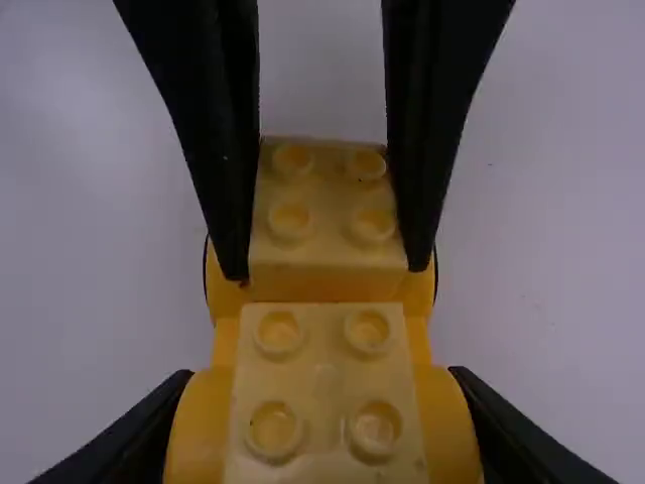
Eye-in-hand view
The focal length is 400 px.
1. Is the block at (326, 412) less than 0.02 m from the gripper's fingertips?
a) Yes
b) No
b
